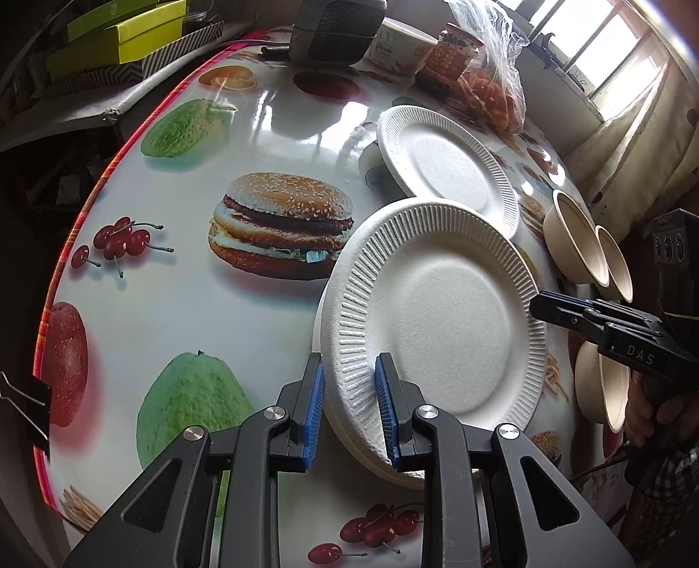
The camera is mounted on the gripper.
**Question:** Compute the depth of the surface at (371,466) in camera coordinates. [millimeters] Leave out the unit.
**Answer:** 112

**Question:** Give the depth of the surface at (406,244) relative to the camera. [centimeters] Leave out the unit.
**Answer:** 14.9

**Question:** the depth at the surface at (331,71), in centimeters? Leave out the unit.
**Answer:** 26.9

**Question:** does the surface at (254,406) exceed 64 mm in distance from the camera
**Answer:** Yep.

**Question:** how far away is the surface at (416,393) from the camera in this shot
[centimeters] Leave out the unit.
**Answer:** 9.2

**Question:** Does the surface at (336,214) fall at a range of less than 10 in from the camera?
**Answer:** Yep.

